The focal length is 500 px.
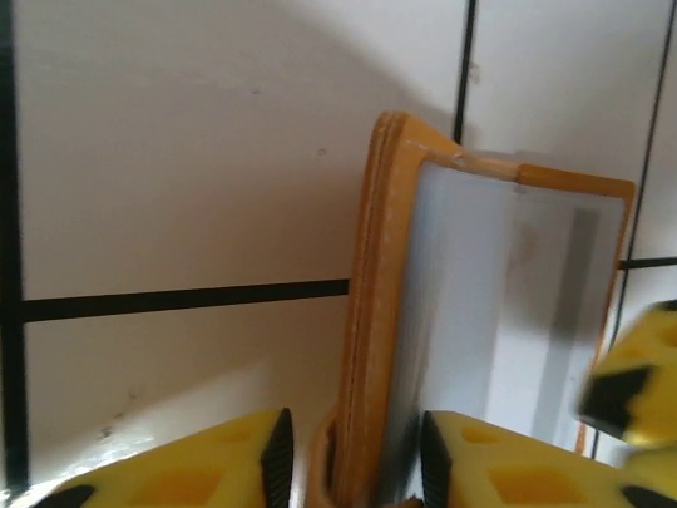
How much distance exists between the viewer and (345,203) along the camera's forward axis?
0.384ft

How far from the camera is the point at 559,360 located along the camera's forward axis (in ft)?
0.568

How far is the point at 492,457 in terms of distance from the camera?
71 millimetres

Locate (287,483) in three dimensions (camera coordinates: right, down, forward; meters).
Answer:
(-0.009, 0.042, 0.090)

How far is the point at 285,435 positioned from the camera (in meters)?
0.085

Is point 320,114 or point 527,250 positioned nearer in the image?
point 320,114

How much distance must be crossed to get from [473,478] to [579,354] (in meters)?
0.135

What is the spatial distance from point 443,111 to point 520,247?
5.0 centimetres

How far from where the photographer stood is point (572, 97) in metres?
0.153

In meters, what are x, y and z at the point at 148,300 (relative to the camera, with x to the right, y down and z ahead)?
(-0.037, 0.009, 0.098)

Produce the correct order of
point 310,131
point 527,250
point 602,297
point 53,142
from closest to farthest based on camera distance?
1. point 53,142
2. point 310,131
3. point 527,250
4. point 602,297

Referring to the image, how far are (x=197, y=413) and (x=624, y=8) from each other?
17.8 cm

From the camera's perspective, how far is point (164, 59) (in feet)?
0.298

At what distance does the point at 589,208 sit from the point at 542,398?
6.8cm

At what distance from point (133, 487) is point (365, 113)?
87 mm

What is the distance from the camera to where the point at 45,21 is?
0.081 m

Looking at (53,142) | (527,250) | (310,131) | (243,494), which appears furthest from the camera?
(527,250)

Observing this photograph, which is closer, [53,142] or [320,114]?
[53,142]

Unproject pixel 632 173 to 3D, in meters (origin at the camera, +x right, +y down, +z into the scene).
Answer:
(0.109, -0.030, 0.180)

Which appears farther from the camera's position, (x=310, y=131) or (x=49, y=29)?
(x=310, y=131)

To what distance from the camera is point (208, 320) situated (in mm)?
105

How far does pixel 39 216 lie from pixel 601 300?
177mm

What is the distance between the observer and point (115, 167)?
3.55 inches
